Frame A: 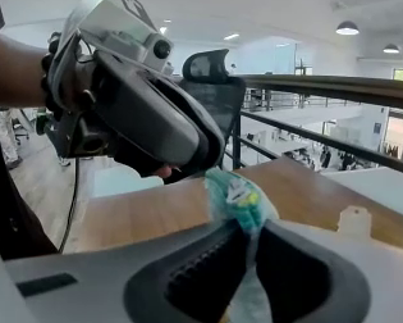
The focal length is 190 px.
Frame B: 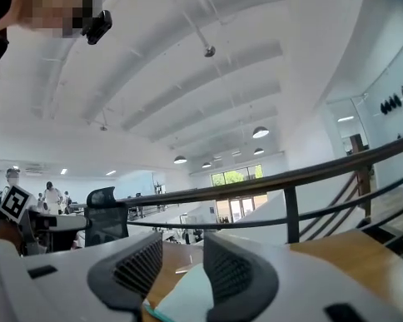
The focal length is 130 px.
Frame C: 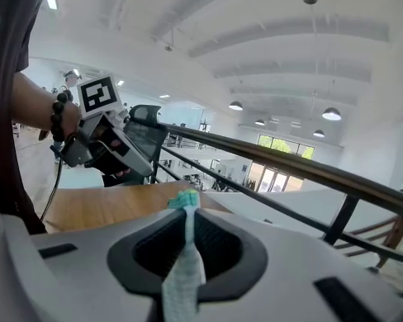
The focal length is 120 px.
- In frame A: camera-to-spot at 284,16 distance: 146 in.
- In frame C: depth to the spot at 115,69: 103 in.
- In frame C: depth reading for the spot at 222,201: 89 in.
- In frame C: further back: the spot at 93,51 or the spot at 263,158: The spot at 93,51.
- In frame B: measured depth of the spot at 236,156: 248 in.
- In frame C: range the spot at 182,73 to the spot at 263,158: 190 in.
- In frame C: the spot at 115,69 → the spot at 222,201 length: 181 in.
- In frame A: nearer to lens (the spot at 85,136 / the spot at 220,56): The spot at 85,136.
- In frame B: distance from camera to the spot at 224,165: 247 in.
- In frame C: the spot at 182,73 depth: 155 in.
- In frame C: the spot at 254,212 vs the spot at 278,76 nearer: The spot at 254,212.
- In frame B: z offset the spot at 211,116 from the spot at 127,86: 79 in.
